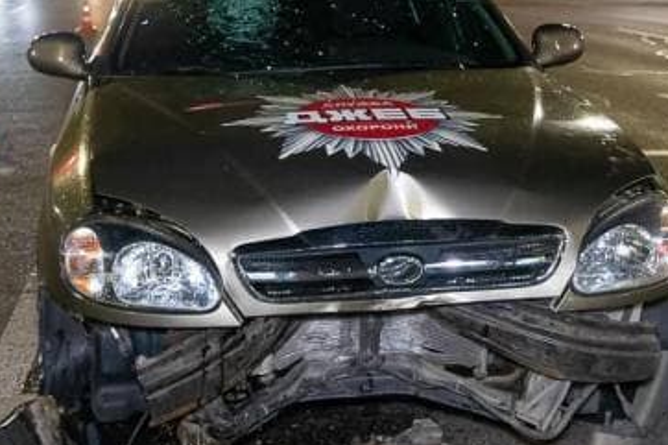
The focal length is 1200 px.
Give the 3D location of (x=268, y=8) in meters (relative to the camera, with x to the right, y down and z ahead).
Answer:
(-0.27, -0.88, 4.88)

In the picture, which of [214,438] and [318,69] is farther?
[318,69]

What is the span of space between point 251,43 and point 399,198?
66.4 inches

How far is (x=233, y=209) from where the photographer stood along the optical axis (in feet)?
10.2

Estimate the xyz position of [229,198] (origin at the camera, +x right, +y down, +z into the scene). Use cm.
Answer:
(-27, -6, 315)

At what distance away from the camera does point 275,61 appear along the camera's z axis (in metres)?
4.50

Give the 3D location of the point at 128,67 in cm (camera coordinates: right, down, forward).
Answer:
(-77, -58, 446)

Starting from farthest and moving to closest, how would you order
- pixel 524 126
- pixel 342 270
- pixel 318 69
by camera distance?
pixel 318 69
pixel 524 126
pixel 342 270

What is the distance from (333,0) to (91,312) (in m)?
2.27

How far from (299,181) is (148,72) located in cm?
142

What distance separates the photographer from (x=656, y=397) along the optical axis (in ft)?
10.8

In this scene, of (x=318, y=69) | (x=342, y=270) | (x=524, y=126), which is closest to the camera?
(x=342, y=270)

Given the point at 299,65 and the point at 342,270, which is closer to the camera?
the point at 342,270

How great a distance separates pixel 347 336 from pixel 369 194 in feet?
1.24

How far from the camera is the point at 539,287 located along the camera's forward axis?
10.3 feet

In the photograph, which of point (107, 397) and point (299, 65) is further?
point (299, 65)

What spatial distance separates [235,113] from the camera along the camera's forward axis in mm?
3735

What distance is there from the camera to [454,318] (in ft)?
10.1

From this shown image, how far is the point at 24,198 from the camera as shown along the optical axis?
313 inches

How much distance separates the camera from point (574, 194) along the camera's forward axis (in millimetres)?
3246

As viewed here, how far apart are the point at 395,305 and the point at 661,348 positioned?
0.82 m

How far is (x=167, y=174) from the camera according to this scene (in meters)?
3.28

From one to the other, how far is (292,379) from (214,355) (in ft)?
0.71
